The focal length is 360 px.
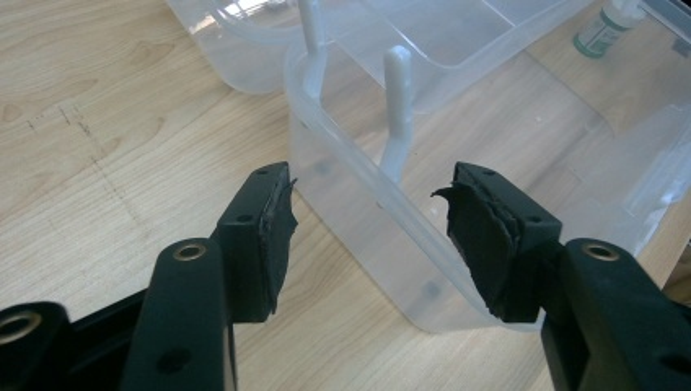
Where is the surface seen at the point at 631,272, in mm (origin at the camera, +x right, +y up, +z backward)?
(53, -14, -65)

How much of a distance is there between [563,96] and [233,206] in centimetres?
39.1

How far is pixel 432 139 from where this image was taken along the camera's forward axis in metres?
0.31

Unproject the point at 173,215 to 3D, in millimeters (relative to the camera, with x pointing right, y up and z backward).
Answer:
(-116, -14, -238)

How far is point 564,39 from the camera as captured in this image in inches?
16.07

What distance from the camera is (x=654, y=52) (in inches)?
17.07

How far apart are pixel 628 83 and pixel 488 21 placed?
0.17m

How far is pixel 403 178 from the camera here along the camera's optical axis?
284 millimetres

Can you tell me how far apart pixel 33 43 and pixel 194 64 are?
11.9 centimetres

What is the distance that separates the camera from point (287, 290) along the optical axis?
23.2 centimetres

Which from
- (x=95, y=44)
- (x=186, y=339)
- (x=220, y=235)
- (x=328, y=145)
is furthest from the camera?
(x=95, y=44)

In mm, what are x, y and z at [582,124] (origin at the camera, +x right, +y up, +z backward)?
(237, 71, -352)

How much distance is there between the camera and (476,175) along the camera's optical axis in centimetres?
10.1

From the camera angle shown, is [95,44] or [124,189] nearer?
[124,189]

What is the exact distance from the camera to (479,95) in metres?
0.34

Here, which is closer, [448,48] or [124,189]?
[124,189]

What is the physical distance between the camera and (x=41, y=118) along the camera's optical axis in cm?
25.0

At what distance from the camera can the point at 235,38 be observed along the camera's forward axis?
31.3 centimetres

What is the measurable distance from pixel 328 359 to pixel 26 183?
0.23m

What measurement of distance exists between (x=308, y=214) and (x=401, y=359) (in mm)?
115

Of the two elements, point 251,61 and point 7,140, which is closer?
point 7,140

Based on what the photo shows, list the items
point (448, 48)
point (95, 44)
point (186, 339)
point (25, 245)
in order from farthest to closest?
point (448, 48), point (95, 44), point (25, 245), point (186, 339)

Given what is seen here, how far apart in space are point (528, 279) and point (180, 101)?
0.28 m
